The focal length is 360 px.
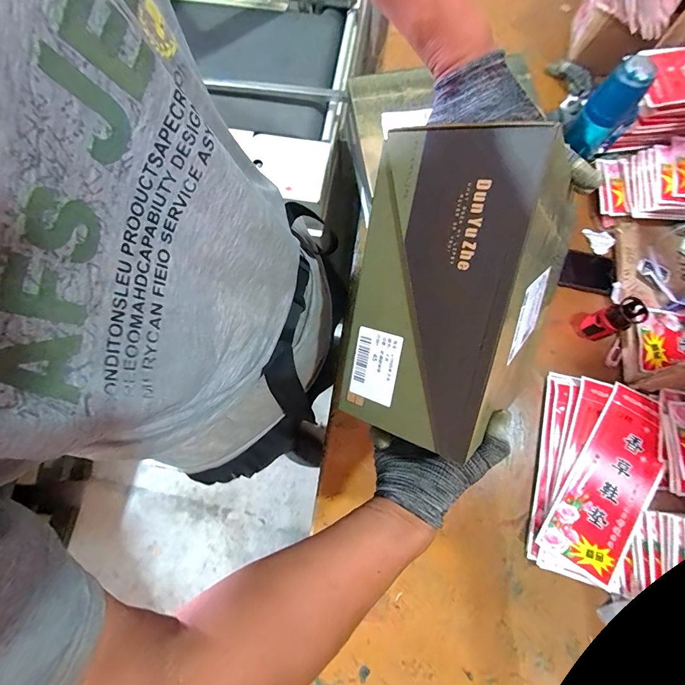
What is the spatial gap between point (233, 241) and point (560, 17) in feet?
3.89

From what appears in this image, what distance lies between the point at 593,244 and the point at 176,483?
1493 millimetres

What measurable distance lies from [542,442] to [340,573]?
0.48m

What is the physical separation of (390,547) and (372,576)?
0.03 meters

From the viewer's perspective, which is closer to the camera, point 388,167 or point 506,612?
point 388,167

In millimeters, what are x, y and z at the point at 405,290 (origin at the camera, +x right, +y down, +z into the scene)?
(53, -44, 303)

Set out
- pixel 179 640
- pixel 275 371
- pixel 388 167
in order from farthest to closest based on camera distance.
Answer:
pixel 275 371 > pixel 388 167 > pixel 179 640

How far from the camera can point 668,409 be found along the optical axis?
565 mm

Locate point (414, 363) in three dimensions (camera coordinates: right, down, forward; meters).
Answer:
(0.061, 0.018, 0.304)

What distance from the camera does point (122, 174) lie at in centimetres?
19.6

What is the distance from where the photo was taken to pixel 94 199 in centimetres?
18.6

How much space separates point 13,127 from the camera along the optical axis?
145 millimetres

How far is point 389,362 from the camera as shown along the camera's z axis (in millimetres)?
317

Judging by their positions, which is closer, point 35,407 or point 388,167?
point 35,407

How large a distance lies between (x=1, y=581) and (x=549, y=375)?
27.90 inches

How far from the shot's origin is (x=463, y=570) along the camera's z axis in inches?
22.75

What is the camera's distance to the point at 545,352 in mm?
651

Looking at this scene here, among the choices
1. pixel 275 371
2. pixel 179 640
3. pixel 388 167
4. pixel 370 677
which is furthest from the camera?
pixel 370 677

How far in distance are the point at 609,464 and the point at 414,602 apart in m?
0.38

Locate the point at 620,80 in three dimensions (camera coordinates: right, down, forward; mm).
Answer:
(427, -401, 549)

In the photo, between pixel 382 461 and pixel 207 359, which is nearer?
pixel 207 359

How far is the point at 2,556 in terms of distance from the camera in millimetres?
152

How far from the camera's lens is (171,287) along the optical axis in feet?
0.78
